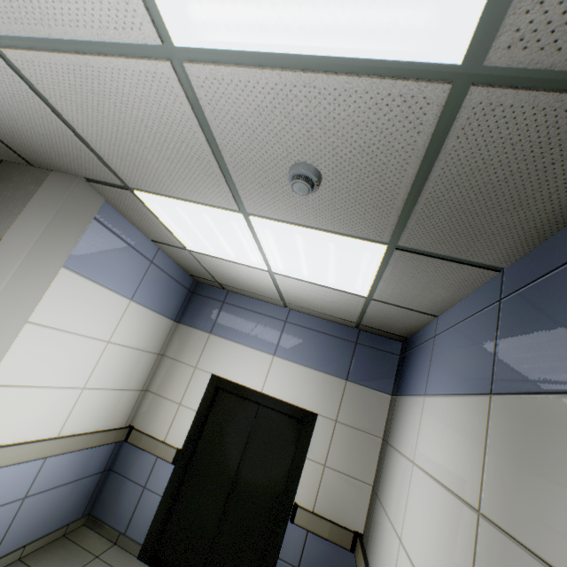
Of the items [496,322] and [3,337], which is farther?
[3,337]

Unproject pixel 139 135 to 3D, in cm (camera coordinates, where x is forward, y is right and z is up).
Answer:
(156, -79, 81)

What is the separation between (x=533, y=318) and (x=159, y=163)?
2102mm

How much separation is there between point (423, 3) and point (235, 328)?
12.4ft

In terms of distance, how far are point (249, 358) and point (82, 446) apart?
203cm

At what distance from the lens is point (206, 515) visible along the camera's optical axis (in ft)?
11.1

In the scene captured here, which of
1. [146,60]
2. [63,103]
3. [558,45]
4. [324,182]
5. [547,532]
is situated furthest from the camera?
[63,103]

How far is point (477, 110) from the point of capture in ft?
2.90

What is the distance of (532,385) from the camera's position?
1104 mm

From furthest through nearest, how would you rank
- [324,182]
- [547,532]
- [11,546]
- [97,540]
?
[97,540], [11,546], [324,182], [547,532]

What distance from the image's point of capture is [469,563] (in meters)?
1.19

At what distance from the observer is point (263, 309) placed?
4.13 meters

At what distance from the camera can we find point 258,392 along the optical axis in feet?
12.1

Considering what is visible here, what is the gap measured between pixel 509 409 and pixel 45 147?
319 centimetres

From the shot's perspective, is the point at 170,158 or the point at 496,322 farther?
the point at 170,158

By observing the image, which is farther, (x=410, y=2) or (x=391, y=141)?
(x=391, y=141)

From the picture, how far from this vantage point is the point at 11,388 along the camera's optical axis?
2.26m

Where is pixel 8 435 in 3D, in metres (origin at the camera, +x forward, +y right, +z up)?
(2.33, -2.26, -1.25)

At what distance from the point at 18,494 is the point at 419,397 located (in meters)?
3.66

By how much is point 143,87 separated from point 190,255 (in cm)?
217

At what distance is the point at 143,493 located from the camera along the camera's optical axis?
3.47 metres

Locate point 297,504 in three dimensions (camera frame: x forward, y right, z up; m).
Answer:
(3.18, 0.15, -2.48)

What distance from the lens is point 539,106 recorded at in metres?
0.82
